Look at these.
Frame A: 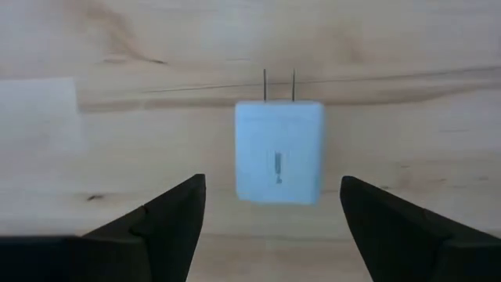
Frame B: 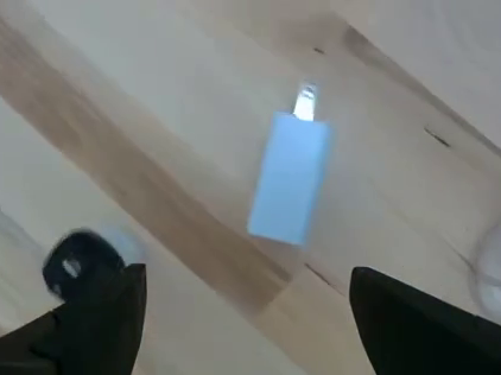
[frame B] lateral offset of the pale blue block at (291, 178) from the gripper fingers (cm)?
right by 1.9 cm

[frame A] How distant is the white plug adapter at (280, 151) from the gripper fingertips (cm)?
1.5 cm

